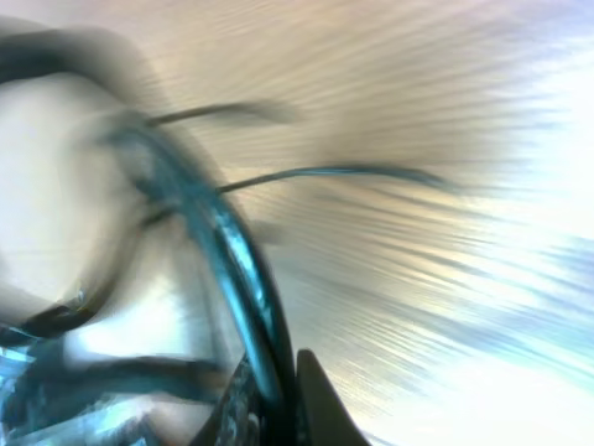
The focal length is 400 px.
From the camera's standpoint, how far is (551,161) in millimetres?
189

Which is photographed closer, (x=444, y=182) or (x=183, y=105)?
(x=444, y=182)

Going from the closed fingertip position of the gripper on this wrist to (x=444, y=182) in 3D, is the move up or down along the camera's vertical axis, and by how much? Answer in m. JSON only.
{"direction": "up", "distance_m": 0.057}

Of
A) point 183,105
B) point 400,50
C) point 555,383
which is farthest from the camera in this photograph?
point 183,105

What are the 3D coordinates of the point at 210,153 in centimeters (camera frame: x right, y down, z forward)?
(-8.3, -6.8, 38.8)

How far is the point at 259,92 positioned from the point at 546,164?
222 mm

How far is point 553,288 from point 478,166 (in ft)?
0.228

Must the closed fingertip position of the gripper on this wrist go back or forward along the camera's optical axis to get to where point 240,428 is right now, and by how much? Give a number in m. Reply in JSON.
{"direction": "back", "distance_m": 0.035}

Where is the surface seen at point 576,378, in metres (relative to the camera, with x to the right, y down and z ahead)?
(0.130, 0.072, 0.188)

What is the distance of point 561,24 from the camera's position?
0.597ft

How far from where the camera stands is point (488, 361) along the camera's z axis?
8.50 inches

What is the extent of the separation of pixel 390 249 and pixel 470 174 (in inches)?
2.64

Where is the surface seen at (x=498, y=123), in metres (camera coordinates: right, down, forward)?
(0.102, -0.051, 0.204)

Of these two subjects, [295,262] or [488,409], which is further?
[295,262]

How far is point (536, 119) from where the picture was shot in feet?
0.628

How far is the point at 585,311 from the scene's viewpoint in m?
0.183

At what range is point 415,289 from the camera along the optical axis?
0.244m

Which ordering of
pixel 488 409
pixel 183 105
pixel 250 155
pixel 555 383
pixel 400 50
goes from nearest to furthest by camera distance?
pixel 555 383
pixel 488 409
pixel 400 50
pixel 250 155
pixel 183 105

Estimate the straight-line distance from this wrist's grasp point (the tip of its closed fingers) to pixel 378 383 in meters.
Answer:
0.196

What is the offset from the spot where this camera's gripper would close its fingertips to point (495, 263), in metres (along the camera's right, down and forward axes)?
(0.105, -0.013, 0.115)

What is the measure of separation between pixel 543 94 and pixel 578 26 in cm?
3.0

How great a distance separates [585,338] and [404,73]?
167 millimetres

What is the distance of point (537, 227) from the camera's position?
195 millimetres

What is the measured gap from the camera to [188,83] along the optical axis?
1.343 feet

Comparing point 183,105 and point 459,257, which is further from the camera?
point 183,105

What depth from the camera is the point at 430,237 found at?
0.235 m

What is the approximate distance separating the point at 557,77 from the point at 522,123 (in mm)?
24
